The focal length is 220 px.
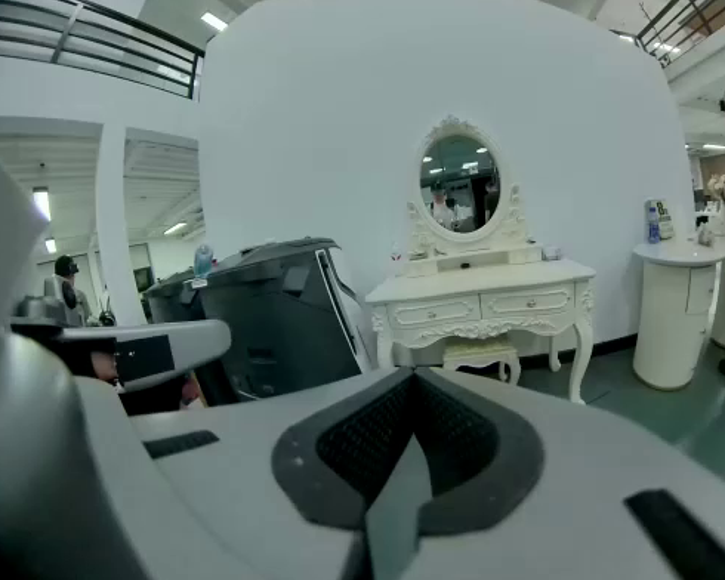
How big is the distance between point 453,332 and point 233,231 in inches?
66.79

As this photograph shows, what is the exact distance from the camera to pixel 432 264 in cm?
111.8

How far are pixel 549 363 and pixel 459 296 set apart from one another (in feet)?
3.08

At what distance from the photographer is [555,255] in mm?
824

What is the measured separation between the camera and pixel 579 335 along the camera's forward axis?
0.68 metres

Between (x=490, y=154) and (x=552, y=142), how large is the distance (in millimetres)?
373

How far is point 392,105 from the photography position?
1027 mm

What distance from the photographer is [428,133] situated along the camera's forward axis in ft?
3.27

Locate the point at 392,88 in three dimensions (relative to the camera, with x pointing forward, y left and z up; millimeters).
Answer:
(992, -122, 1172)

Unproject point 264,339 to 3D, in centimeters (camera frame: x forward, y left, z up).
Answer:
(82.4, 36.4, -18.5)

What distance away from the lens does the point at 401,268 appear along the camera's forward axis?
3.902 feet

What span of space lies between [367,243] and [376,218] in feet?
0.52

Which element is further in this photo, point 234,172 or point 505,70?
point 234,172

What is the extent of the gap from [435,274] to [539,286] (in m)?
0.53

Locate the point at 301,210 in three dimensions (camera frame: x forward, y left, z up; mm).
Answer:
(1398, 409, 499)

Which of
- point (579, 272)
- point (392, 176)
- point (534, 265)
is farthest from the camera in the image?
point (392, 176)

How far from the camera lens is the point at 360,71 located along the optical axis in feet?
3.34

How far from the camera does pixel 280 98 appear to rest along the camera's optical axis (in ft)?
4.04

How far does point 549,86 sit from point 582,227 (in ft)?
2.81

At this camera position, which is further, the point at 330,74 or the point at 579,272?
the point at 330,74

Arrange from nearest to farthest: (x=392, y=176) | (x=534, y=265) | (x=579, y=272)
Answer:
(x=579, y=272) → (x=534, y=265) → (x=392, y=176)

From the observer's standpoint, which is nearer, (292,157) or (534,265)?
(534,265)

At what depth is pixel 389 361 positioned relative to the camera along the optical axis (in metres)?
1.05
